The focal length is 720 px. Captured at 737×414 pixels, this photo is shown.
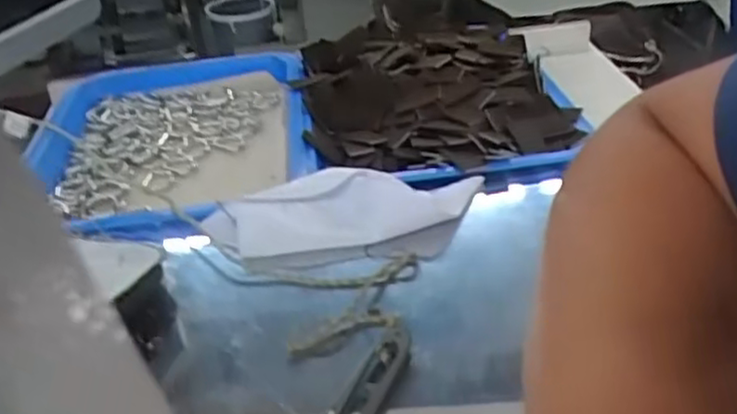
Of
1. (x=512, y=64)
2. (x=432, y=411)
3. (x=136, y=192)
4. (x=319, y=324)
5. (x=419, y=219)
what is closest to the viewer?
(x=432, y=411)

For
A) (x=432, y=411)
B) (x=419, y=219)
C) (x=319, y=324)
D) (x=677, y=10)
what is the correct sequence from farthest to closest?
1. (x=677, y=10)
2. (x=419, y=219)
3. (x=319, y=324)
4. (x=432, y=411)

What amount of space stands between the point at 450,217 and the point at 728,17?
2090 mm

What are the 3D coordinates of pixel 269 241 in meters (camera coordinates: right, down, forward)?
(-0.063, 0.022, 0.455)

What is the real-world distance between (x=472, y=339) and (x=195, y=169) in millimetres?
298

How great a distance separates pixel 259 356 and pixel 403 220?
0.442ft

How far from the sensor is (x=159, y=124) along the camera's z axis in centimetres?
65.0

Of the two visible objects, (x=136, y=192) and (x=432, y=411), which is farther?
(x=136, y=192)

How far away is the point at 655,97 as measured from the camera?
1.223 feet

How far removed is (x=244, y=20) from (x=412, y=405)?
240.8 centimetres

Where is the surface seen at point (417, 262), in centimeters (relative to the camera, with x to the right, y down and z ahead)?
(2.9, 3.3, 43.3)

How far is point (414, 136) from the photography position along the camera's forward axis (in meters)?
0.560

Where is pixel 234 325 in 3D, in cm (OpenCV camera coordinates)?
(-7.6, 6.7, 40.4)

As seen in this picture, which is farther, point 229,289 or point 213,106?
point 213,106

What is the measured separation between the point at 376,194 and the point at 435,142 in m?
0.089

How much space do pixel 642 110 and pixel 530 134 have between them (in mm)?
169

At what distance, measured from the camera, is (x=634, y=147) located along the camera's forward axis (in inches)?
13.93

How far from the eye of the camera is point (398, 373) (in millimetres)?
360

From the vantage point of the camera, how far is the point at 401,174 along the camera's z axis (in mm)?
507

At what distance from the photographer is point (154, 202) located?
1.735 feet

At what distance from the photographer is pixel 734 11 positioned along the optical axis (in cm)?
220.6

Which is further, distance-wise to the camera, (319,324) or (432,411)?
(319,324)

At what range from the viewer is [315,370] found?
374mm
